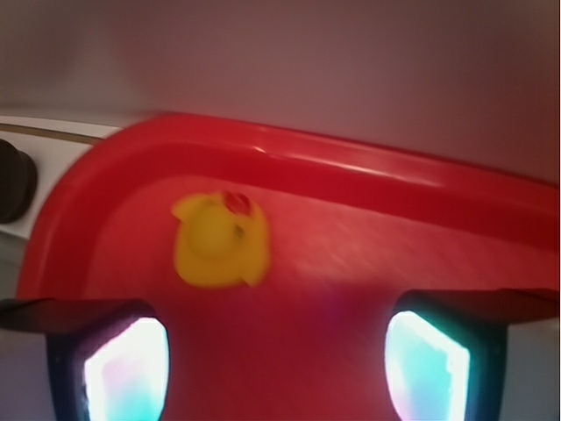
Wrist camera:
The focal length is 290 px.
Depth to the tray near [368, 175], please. Around 0.106 meters.
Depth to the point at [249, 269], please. Around 0.111 meters.
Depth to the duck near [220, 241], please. Around 0.113 meters.
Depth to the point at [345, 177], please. Around 0.109 meters.
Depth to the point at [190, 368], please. Around 0.109 meters.
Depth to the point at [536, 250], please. Around 0.108 meters.
